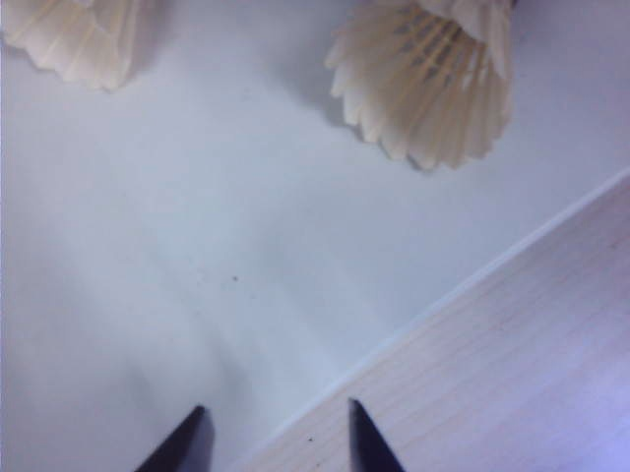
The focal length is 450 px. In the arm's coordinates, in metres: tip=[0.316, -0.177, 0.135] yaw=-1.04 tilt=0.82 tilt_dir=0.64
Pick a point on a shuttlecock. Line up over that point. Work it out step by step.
Shuttlecock: at (423, 66)
Where the gripper would land: (316, 401)
Gap right in the picture ≈ 0.042 m
Gap up in the picture ≈ 0.129 m
Picture right, in the arm's axes = (cos(yaw), sin(yaw)) = (cos(-1.04), sin(-1.04)) = (0.506, -0.862)
Picture up, in the arm's axes = (-sin(yaw), cos(yaw)) = (0.862, 0.506)
Move = gap right × picture right + gap up × picture up = 0.042 × (0.506, -0.862) + 0.129 × (0.862, 0.506) = (0.132, 0.029) m
New position = tip + move = (0.316, -0.177) + (0.132, 0.029) = (0.448, -0.148) m
Length of the move = √(0.132² + 0.029²) = 0.135 m
Lined up to begin with (within 0.02 m)? 0.135 ≥ 0.02, so no
